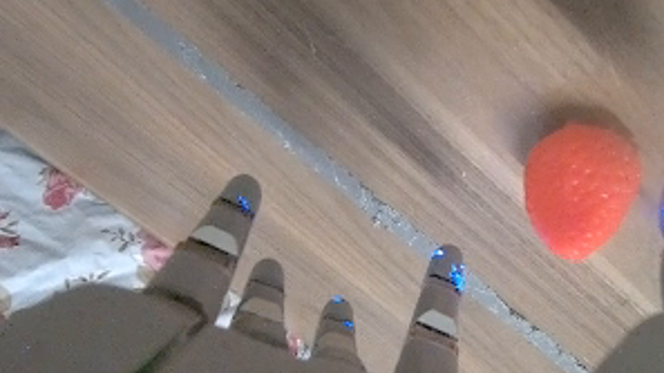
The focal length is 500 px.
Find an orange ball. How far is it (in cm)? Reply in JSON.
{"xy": [584, 168], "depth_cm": 16.9}
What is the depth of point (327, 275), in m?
0.368
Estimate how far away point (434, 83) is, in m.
0.202
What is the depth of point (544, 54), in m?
0.174
